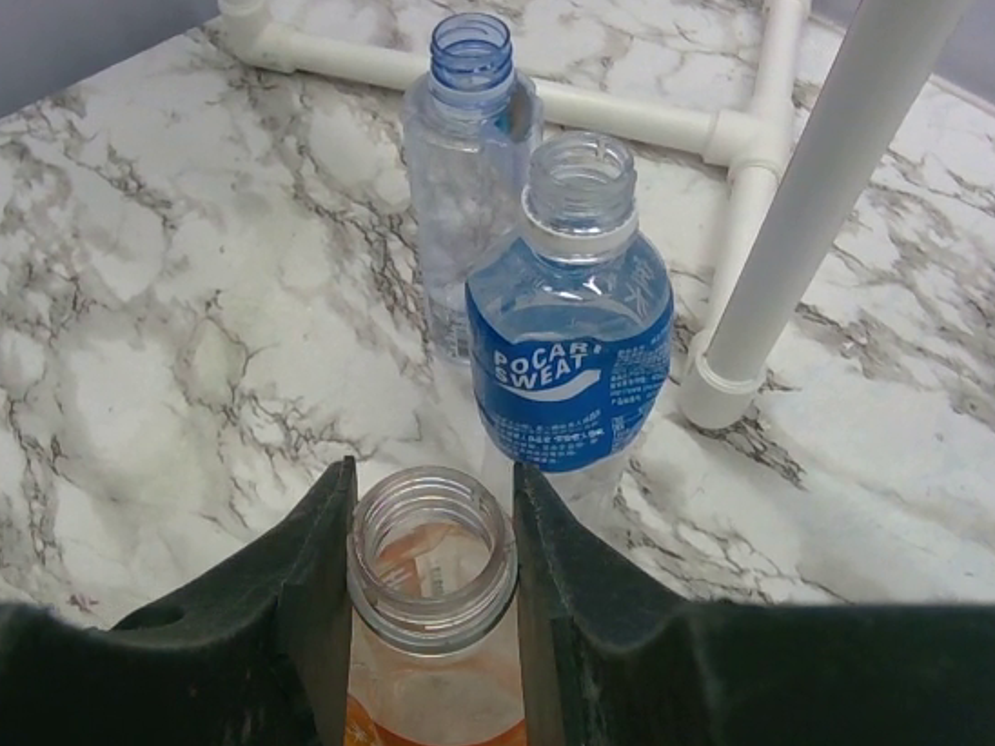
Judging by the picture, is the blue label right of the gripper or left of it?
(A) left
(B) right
B
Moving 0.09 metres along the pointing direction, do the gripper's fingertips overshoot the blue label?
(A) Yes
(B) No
A
